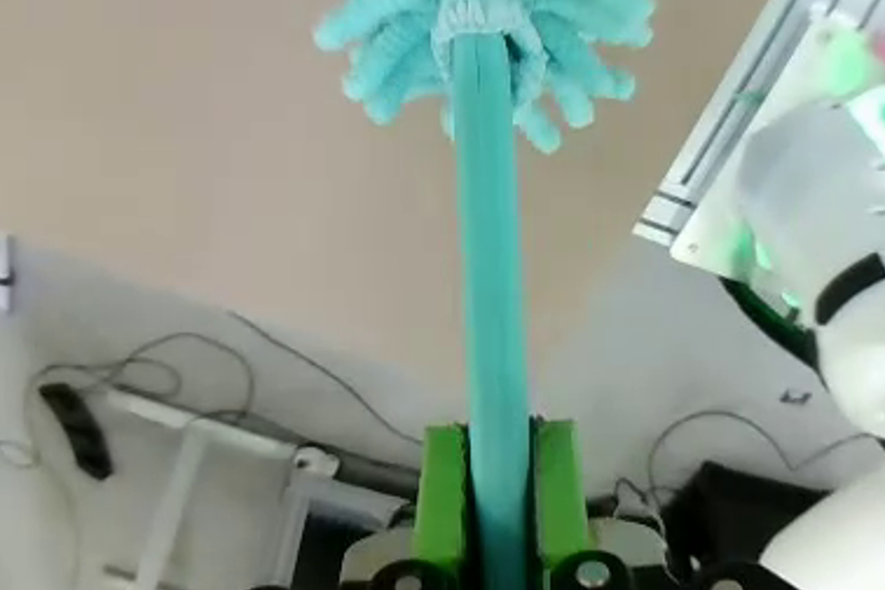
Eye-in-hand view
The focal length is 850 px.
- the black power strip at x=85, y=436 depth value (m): 2.11
